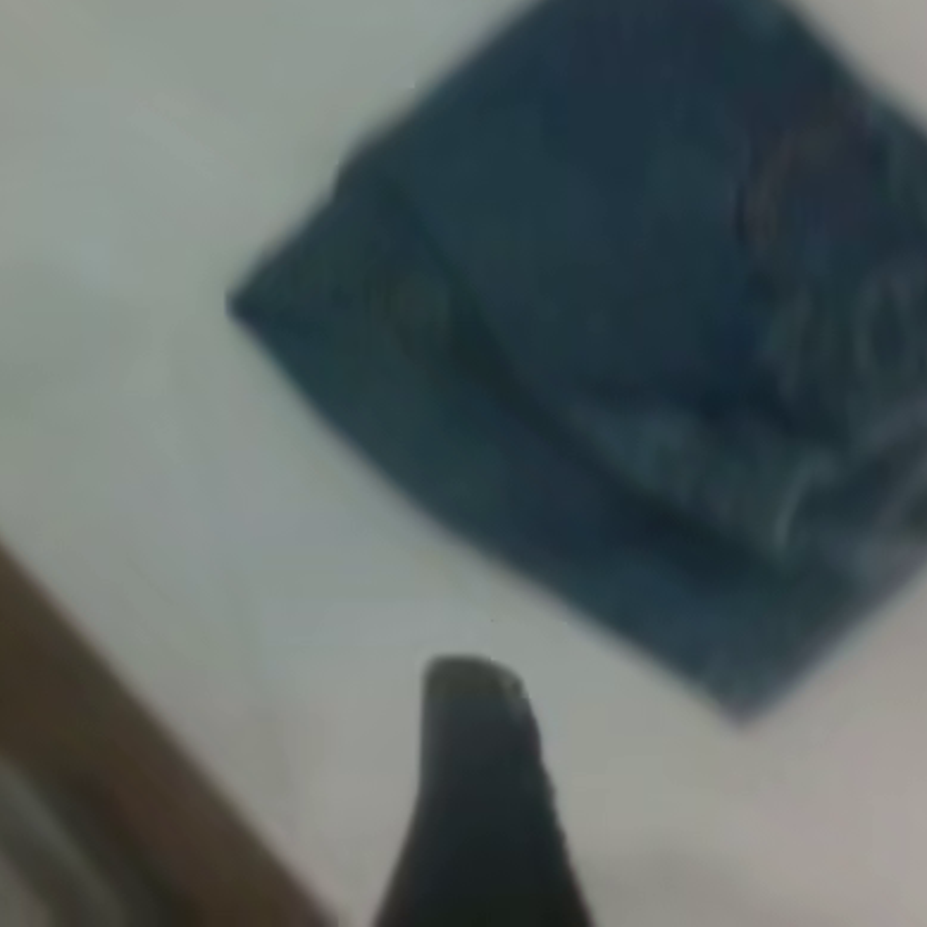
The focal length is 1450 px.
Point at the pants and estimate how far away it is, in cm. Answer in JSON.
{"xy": [644, 287], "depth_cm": 55.2}
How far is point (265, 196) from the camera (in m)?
0.595
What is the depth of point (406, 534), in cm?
54.5
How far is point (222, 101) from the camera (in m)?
0.610
